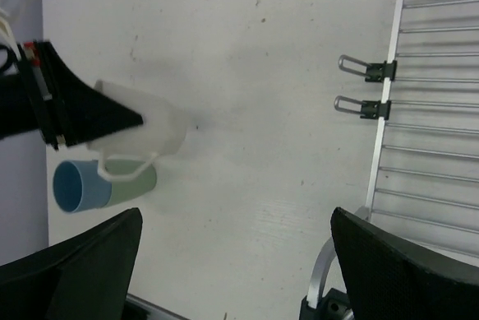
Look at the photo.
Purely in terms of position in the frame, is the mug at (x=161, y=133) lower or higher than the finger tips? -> Higher.
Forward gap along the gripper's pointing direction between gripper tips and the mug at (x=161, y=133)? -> About 19.8 cm.
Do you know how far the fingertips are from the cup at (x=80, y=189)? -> About 42.2 cm.
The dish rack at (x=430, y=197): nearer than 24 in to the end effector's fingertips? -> Yes.
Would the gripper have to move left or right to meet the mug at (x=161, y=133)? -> Left.
